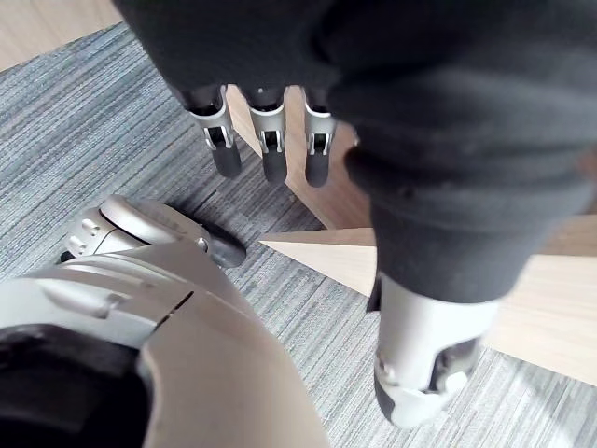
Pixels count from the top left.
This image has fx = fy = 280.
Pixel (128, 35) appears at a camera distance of 0.525 meters.
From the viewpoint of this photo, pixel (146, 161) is 0.535 meters away.
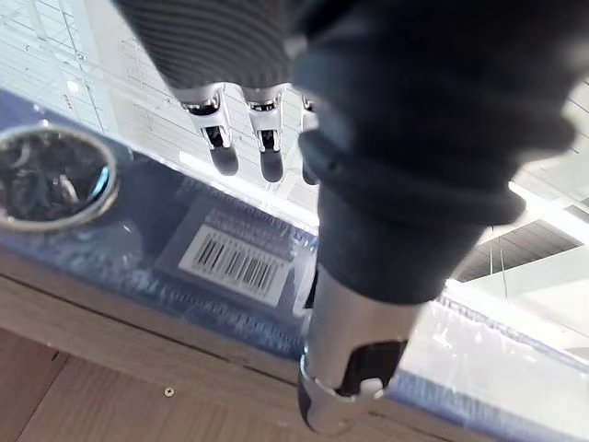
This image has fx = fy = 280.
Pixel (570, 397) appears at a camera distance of 0.147 meters.
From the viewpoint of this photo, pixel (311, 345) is 0.093 meters away.
